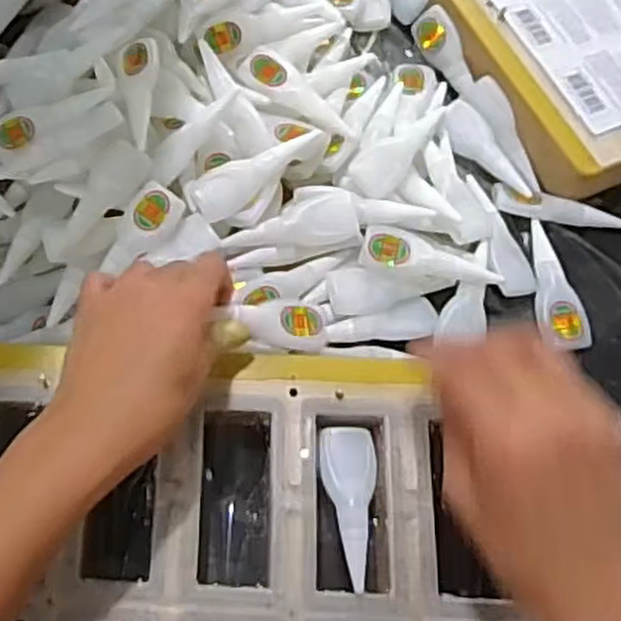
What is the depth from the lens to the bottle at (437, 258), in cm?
47.8
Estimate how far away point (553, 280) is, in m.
0.48
